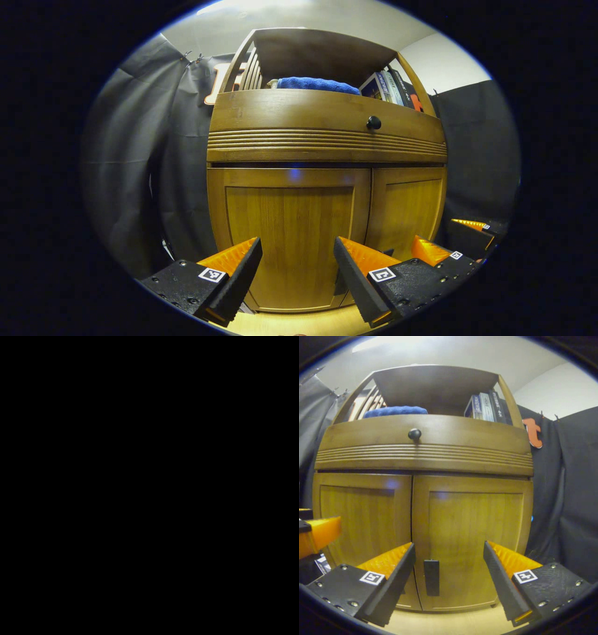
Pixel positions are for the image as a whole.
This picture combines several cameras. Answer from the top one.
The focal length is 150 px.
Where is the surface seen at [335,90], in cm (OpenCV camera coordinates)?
(7.8, -19.4, 26.6)

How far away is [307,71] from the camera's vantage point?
59.2cm

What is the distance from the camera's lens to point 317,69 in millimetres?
572

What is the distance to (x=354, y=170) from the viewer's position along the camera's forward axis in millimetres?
236

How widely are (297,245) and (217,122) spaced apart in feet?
0.906

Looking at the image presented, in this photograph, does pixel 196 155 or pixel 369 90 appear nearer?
pixel 369 90

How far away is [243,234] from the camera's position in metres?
0.217

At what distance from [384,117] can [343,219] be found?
23.5cm

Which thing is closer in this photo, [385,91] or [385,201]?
[385,201]

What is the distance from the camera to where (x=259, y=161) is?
0.222 m

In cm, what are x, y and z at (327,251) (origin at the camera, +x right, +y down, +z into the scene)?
(5.2, 17.0, 23.6)

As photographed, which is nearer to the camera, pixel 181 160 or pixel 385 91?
pixel 385 91

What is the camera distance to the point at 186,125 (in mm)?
511

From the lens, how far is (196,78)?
52.0cm

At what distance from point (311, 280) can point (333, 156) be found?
0.291 metres

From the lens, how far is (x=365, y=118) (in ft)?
0.794

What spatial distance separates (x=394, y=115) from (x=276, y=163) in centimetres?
26.3

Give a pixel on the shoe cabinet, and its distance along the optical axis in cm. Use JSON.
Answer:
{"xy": [327, 144], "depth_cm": 22.9}
